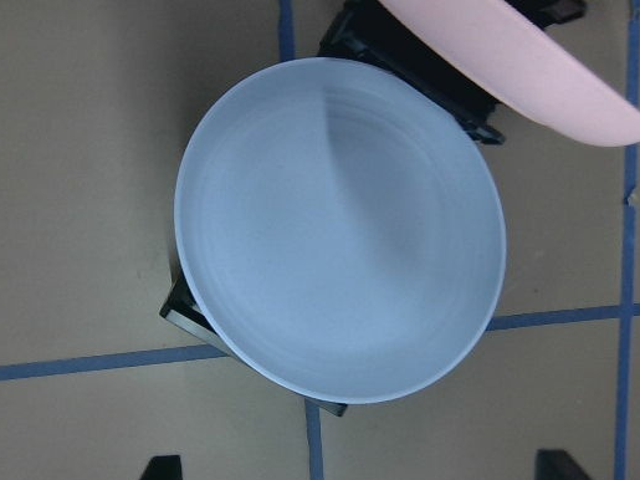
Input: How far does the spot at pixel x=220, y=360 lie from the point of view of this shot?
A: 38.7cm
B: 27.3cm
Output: A
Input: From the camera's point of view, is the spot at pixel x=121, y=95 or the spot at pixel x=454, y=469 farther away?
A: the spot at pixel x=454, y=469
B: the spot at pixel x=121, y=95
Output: A
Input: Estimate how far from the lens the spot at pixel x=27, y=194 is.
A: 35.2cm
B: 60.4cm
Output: A
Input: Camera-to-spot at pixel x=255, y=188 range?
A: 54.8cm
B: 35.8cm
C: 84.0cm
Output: B
